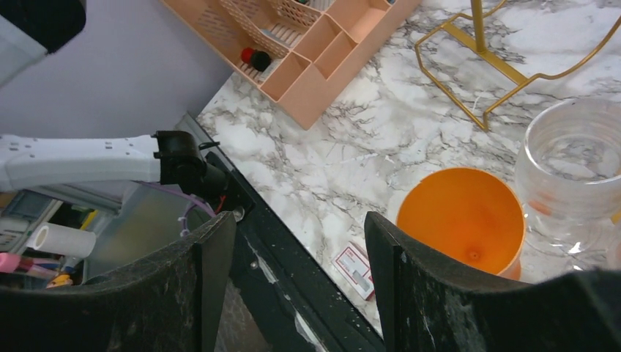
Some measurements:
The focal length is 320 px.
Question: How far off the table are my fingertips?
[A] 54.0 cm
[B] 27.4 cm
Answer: [B]

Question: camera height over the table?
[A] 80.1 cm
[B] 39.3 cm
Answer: [B]

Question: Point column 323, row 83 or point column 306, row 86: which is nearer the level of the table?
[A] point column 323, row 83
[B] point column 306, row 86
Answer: [A]

